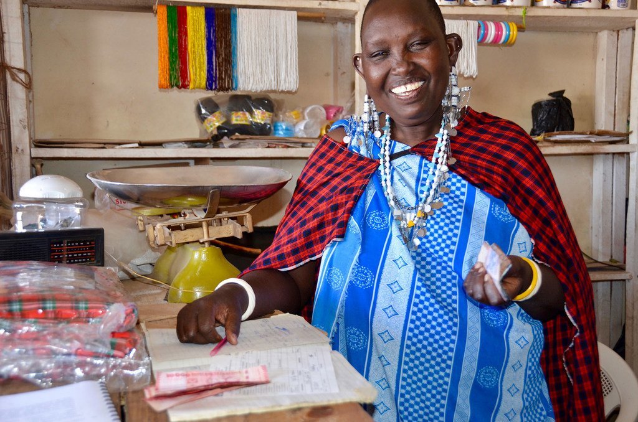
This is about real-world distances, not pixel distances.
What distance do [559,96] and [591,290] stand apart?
4.31ft

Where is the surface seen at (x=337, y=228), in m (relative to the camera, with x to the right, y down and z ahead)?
(0.04, 0.04, 1.28)

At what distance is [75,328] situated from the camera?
0.77 metres

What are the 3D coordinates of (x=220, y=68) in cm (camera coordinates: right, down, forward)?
(-34, -48, 196)

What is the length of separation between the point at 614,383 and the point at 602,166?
1.43 metres

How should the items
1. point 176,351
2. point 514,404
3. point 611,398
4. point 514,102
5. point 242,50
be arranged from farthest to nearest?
point 514,102 → point 242,50 → point 611,398 → point 514,404 → point 176,351

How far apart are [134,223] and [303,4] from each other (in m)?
0.94

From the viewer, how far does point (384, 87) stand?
131 cm

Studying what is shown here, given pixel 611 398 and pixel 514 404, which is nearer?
pixel 514 404

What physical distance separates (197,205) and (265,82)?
2.34 ft

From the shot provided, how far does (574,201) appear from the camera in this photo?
2668 millimetres

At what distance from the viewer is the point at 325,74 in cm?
242

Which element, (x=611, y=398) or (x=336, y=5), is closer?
(x=611, y=398)

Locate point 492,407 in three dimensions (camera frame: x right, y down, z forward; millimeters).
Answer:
(360, 409, 1193)

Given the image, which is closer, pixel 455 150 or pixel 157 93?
pixel 455 150

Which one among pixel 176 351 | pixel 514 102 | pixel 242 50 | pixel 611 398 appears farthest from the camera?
pixel 514 102

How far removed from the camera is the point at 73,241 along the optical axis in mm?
1265

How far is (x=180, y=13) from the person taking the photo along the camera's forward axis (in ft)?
6.32

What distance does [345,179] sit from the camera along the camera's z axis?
137 cm

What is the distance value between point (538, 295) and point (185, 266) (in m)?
0.85

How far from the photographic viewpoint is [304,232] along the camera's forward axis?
1.33 m

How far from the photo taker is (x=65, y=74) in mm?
2162

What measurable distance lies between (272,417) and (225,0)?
164 cm
